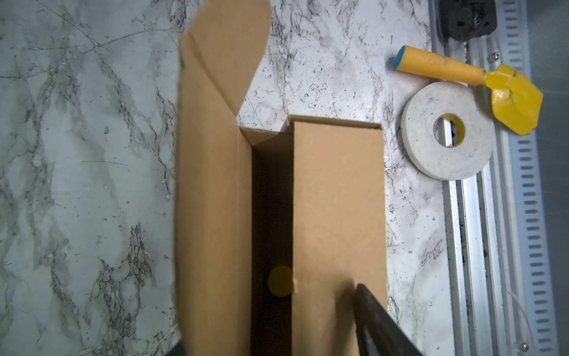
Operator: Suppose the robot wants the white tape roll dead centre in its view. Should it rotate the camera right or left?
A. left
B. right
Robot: B.
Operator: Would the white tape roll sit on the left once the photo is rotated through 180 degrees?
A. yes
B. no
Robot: A.
